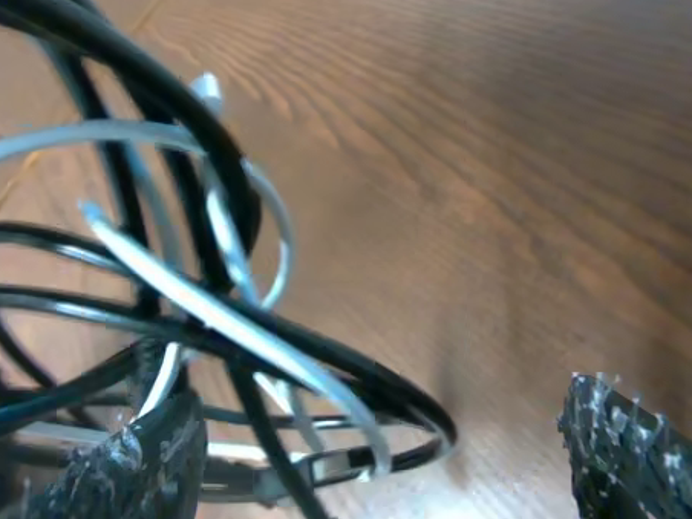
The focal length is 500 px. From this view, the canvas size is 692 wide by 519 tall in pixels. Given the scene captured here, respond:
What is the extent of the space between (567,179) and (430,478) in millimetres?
154

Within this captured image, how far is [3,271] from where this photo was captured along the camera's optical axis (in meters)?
0.662

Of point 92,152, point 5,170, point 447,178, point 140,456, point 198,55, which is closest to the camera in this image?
point 140,456

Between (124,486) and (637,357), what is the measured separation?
188mm

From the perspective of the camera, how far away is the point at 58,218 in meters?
0.627

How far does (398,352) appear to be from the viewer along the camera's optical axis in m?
0.255

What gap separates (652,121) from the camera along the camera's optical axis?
0.223 m

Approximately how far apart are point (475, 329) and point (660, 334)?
0.078m

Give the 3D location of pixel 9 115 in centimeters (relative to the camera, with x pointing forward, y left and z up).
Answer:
(76.0, 50.1, 21.5)

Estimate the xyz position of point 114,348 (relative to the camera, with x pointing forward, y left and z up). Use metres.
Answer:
(0.423, 0.192, -0.074)

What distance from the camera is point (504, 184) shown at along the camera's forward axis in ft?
0.846

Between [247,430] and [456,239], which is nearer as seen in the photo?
[456,239]

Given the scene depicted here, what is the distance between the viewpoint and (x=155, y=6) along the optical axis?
2.497 feet

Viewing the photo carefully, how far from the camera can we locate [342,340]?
11.02 inches

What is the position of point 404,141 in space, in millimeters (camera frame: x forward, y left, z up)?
(316, -38, 75)

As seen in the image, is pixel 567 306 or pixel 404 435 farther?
pixel 404 435

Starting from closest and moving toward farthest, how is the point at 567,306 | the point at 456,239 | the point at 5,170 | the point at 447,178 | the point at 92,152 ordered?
the point at 567,306, the point at 456,239, the point at 447,178, the point at 92,152, the point at 5,170

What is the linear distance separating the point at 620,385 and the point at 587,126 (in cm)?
12.9

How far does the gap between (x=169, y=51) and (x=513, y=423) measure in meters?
0.626

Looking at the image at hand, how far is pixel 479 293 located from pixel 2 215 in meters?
0.792

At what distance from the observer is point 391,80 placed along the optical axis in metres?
0.351

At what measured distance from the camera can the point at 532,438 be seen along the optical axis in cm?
20.0

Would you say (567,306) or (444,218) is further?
(444,218)
